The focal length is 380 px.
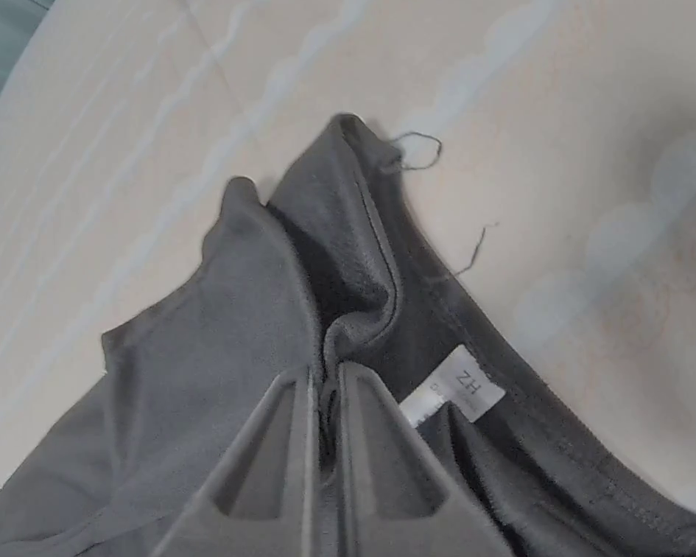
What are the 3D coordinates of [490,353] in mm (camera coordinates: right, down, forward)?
(43, 24, 117)

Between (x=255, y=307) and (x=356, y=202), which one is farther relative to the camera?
(x=255, y=307)

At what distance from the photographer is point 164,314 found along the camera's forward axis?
0.193 meters

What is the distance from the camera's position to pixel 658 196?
0.094 meters

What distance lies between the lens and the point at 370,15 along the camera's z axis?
0.147m

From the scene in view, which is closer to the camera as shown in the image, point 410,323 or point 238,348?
point 410,323

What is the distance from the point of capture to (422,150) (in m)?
0.133

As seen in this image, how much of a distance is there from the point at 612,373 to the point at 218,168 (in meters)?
0.189

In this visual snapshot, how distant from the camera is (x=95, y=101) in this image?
1.013ft

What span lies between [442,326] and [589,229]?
0.174 ft

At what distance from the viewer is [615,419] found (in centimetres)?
9.9

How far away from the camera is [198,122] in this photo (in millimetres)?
204

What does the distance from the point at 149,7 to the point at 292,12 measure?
0.749 feet

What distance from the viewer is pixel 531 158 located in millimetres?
113

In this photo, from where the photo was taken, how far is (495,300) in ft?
0.390

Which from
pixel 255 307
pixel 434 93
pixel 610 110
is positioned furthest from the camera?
pixel 255 307

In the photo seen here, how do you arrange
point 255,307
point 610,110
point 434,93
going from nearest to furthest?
point 610,110 < point 434,93 < point 255,307

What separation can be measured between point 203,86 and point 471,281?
0.638ft

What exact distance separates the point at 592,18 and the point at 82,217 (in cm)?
35.9

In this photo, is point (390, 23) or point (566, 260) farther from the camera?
point (390, 23)

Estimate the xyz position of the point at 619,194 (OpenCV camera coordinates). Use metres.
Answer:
(0.081, -0.020, 0.100)

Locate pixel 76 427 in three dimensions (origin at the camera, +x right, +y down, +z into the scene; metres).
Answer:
(-0.181, 0.113, 0.229)

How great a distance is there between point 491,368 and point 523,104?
3.37 inches
